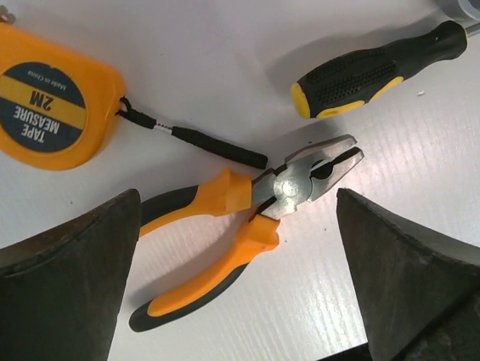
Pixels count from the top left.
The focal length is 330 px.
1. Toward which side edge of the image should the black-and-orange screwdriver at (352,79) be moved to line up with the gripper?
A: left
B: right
A
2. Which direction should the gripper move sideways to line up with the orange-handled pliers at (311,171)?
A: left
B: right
B
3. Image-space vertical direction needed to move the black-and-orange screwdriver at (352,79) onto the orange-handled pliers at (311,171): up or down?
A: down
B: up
A
